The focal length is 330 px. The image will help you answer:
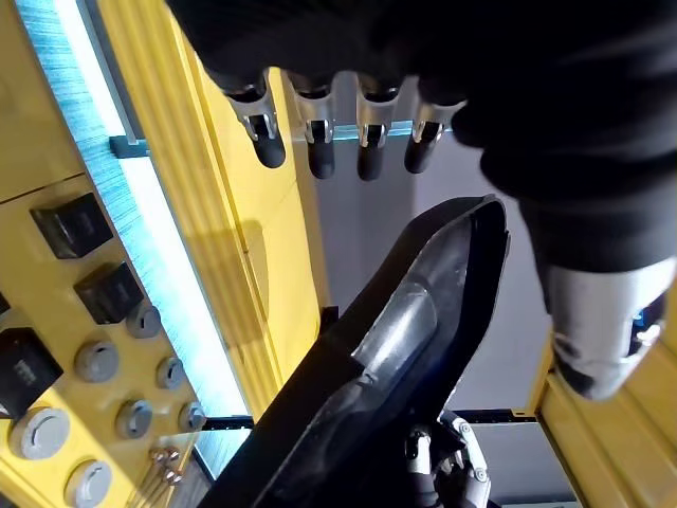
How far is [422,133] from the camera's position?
6.84 inches

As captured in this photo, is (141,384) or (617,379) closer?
(617,379)

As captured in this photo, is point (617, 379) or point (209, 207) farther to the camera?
point (209, 207)

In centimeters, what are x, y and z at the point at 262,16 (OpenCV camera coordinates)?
(-1.7, -5.1, 6.5)

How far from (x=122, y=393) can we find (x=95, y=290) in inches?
8.30

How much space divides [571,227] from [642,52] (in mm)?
50

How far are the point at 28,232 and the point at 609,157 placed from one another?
0.63m

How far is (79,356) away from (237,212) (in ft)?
1.44

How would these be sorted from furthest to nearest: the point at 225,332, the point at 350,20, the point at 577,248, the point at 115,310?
the point at 115,310, the point at 225,332, the point at 577,248, the point at 350,20

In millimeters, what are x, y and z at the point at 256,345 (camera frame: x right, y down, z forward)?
(-111, 88, 400)

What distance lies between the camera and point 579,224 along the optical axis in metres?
0.10

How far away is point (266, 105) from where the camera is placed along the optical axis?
129mm

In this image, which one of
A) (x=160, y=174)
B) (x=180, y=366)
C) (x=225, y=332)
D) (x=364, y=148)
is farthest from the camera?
(x=180, y=366)

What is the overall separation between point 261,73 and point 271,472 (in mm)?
204

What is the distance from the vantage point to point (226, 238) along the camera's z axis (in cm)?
31.9

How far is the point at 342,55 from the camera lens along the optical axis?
6.9cm

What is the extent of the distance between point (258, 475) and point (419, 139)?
217 millimetres

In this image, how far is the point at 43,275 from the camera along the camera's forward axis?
0.47 meters

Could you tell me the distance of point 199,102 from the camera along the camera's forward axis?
25.5cm

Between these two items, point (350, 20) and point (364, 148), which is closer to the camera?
point (350, 20)

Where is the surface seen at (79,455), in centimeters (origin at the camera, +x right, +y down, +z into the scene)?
(-43.4, 29.5, 53.0)

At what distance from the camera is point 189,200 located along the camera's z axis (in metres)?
0.30

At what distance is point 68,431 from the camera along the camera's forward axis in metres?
0.50
